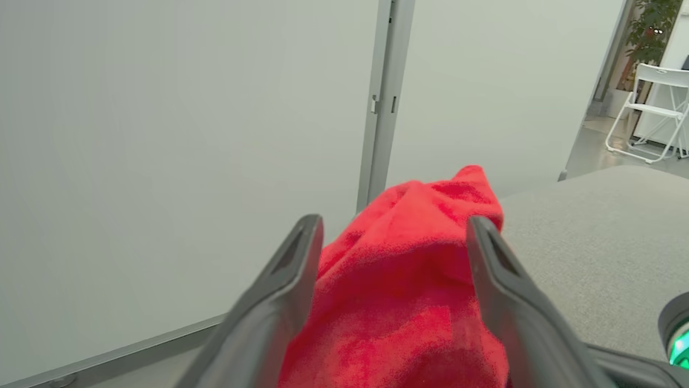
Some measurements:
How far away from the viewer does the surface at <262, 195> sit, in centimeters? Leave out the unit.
67
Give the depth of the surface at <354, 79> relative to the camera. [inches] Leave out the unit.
27
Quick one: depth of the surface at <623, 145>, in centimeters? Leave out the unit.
331
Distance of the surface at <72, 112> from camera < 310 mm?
No.
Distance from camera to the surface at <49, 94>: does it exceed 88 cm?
No.
